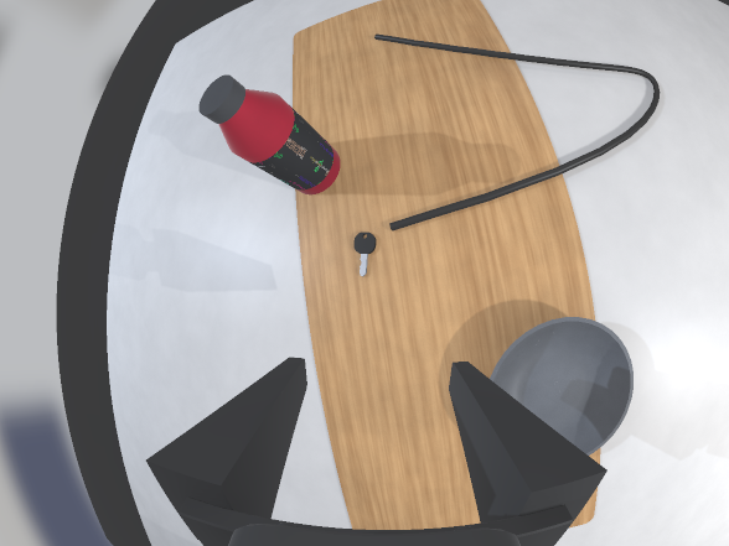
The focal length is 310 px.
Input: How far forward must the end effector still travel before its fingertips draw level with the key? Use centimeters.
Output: Approx. 13.2 centimetres
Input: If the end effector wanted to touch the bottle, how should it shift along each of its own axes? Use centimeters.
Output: Left: 7.1 centimetres / up: 12.1 centimetres / forward: 7.7 centimetres
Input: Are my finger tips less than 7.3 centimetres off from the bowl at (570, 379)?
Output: No
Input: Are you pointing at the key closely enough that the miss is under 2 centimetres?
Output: No
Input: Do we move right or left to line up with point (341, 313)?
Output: Left
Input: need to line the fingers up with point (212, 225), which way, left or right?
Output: Left
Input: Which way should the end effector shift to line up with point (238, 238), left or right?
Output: Left
